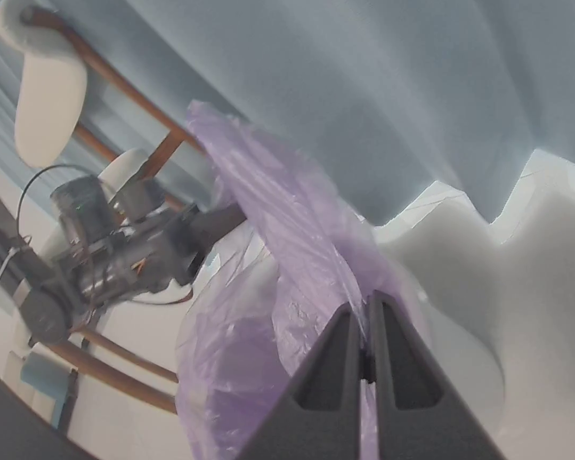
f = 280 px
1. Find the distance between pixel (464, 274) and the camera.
Around 13.4 in.
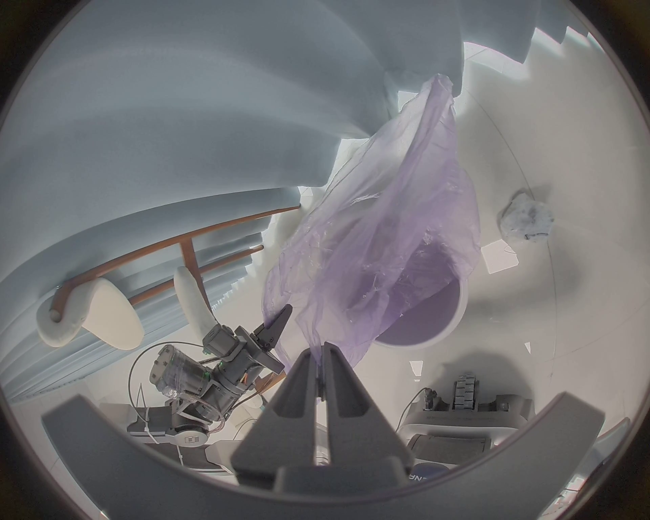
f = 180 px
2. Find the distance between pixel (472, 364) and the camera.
Around 14.7 in.
